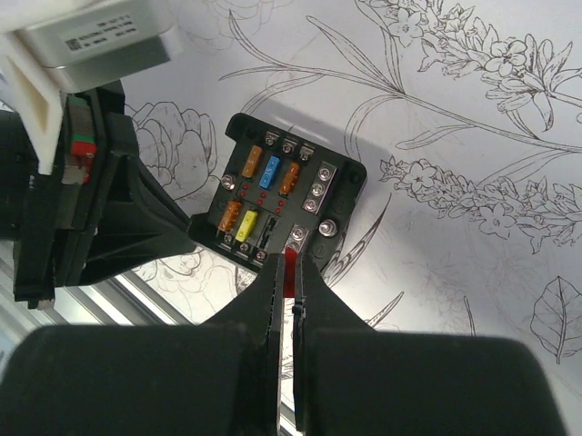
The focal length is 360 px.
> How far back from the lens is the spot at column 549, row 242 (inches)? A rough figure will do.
Around 8 in.
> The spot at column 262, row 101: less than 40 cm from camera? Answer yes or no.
yes
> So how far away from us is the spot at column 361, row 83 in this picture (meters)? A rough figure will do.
Looks like 0.23 m.
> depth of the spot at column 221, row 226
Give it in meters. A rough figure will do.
The depth is 0.22 m.
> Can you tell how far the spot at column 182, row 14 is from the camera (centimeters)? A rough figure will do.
26 cm from the camera.
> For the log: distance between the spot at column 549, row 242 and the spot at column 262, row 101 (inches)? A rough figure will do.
It comes to 8 in.
